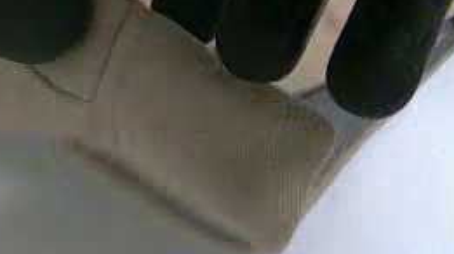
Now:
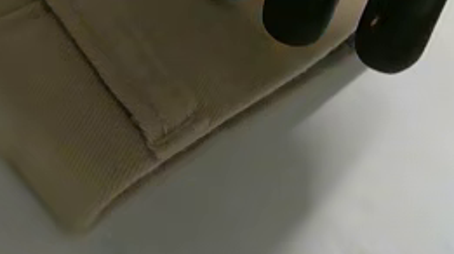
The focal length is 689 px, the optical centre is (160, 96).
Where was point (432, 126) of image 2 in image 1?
[408, 252]
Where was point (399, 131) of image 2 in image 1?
out of view
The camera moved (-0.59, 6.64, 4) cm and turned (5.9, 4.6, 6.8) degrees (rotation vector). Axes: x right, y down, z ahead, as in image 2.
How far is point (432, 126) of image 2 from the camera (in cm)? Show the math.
Match in image 1: (408, 252)
Lens distortion: small
With the camera's turn undone = (408, 252) rotated by (-5.9, -4.6, -6.8) degrees = (374, 296)
Parallax in y = 296 - 126 = 170 px
Pixels from centre = 296 - 96 = 200 px
Depth = (focal length * move down - pixels from centre * move ahead) / parallax = (689 * 6.64 - 200 * 4) / 170 = (4574.96 - 800) / 170 = 3774.96 / 170 = 22.2 cm
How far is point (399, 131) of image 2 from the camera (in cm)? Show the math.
Match in image 1: out of view, so can't triangulate
Depth: about 21.0 cm
